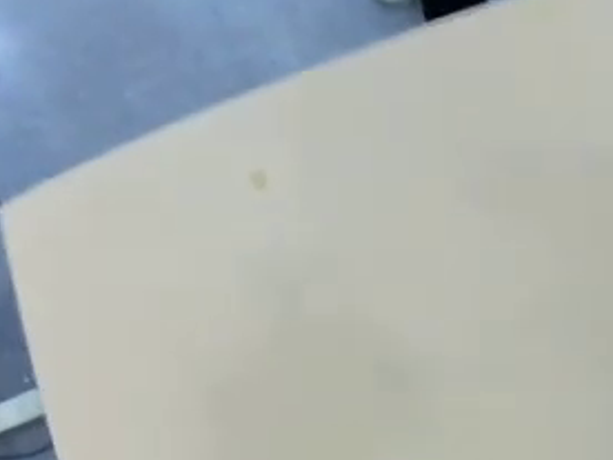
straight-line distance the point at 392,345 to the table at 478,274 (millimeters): 98
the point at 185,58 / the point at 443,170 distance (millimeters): 1389
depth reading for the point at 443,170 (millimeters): 739
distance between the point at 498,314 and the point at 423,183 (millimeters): 144
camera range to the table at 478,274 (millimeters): 688
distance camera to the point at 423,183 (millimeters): 736
